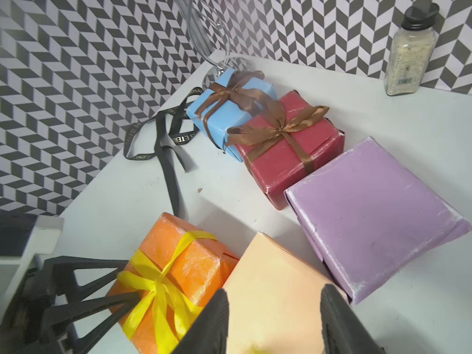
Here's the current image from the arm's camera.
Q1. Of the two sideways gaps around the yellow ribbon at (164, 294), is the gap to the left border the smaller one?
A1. Yes

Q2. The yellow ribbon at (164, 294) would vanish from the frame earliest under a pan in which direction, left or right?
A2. Right

